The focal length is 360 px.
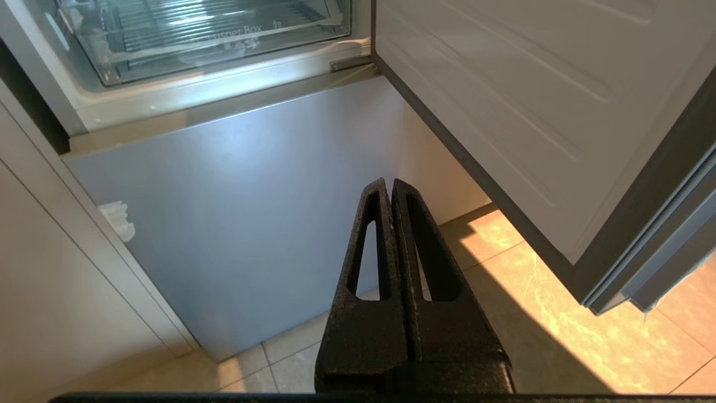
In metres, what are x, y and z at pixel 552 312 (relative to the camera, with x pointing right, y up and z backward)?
(0.653, -0.377, -1.214)

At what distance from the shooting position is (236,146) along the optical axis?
0.67 metres

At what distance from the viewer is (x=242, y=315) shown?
1.00 meters

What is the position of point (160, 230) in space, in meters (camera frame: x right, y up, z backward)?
(-0.388, -0.058, -0.703)

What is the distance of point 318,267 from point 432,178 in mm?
440

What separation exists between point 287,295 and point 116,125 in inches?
24.50

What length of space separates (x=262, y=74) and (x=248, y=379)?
88.8 centimetres

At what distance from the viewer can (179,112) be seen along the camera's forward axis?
0.63 metres

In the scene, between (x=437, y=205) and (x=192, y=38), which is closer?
(x=192, y=38)

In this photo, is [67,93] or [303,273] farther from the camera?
[303,273]

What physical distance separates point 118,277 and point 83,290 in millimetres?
74

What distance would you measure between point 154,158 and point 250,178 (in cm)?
17.6

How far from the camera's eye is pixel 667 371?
3.559ft

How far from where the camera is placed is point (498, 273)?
1.32 metres

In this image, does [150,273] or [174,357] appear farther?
[174,357]

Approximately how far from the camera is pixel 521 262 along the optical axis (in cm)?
135.5

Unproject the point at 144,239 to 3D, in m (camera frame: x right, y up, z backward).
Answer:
(-0.416, -0.077, -0.699)

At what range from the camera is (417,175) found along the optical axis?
1002 mm

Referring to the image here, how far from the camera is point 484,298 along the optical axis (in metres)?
1.25

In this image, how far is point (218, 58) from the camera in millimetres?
654

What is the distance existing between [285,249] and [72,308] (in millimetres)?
498
